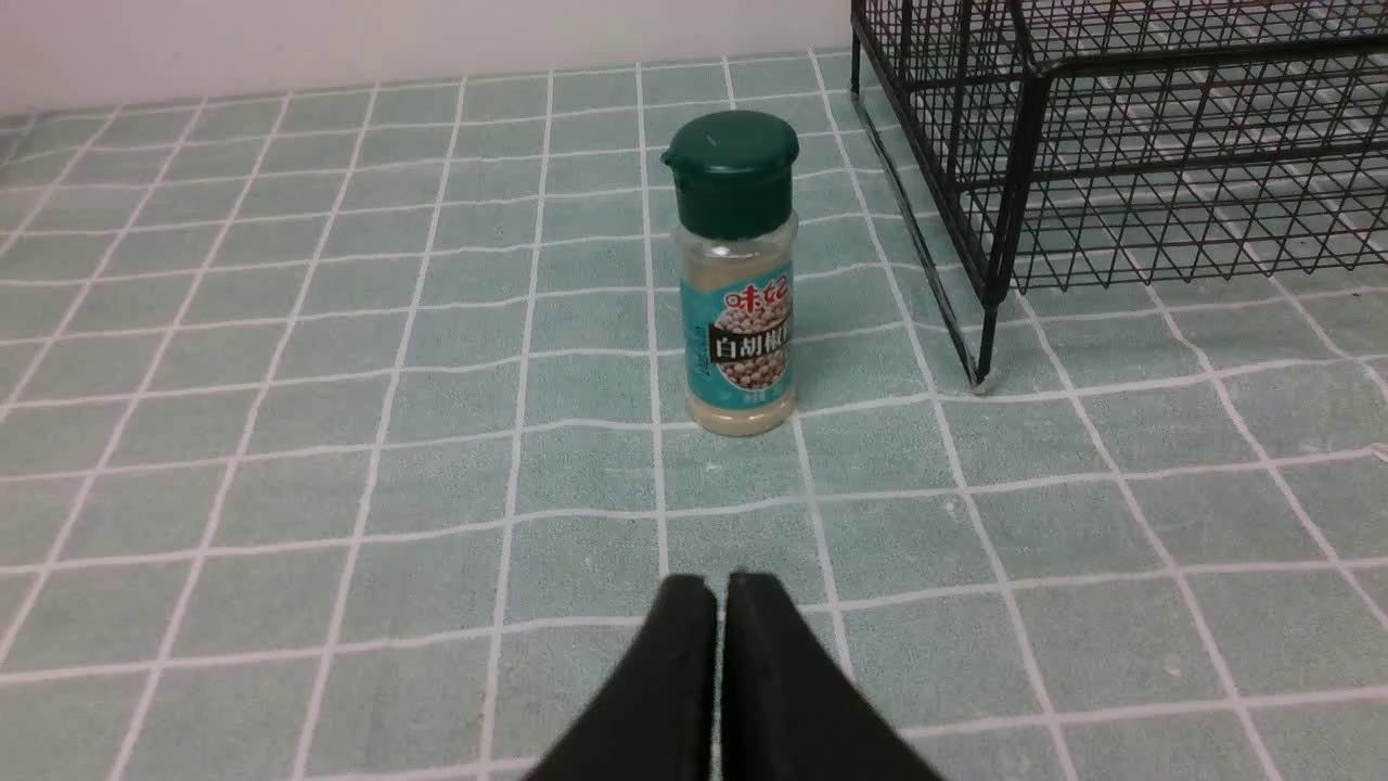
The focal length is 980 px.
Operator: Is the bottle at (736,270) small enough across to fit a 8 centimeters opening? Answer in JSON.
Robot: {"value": true}
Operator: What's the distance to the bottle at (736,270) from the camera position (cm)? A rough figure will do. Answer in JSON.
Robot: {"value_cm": 28}
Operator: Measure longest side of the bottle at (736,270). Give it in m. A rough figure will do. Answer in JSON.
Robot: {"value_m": 0.10}
